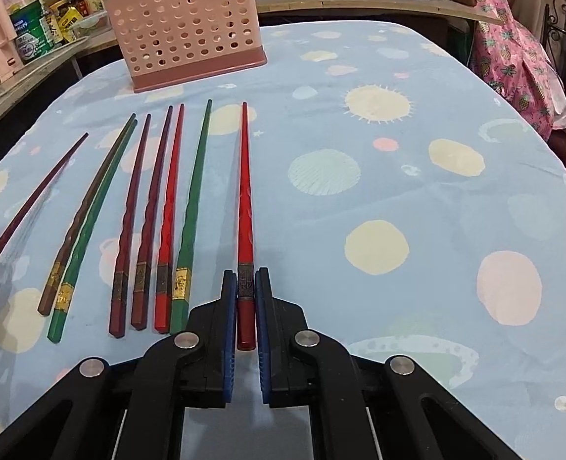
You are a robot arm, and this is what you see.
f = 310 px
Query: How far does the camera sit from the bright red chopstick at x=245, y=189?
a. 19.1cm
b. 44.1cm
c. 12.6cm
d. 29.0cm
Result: a
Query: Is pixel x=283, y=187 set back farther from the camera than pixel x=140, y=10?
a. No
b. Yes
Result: a
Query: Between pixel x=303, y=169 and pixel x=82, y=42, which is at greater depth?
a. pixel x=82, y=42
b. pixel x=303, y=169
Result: a
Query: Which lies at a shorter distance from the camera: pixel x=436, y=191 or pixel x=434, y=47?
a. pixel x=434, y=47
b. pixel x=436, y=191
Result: b
